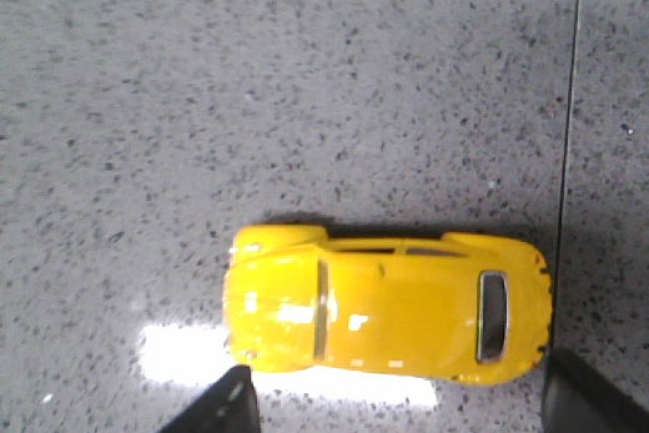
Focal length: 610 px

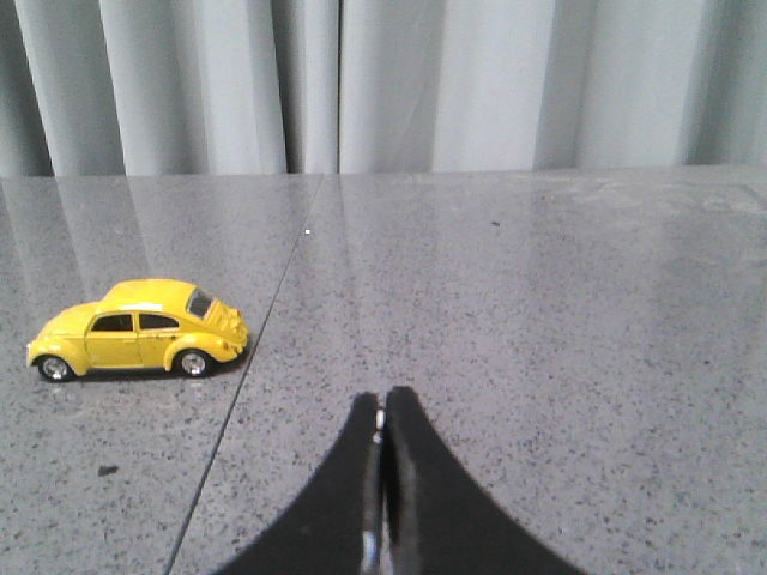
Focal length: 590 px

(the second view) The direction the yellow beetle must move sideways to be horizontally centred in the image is right.
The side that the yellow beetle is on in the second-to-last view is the right.
